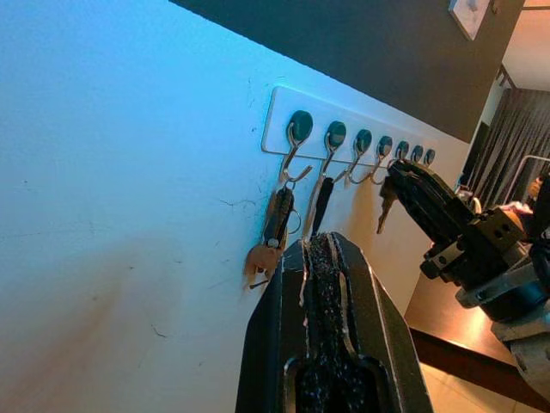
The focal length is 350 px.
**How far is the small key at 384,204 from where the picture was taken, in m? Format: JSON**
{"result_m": 0.330}

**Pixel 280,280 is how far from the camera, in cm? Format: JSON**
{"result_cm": 7.9}

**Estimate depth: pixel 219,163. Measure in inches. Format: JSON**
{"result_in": 7.1}

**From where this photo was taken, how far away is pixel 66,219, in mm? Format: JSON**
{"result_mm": 134}

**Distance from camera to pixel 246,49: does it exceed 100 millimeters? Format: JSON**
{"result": true}

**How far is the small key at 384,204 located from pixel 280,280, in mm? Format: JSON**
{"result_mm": 271}

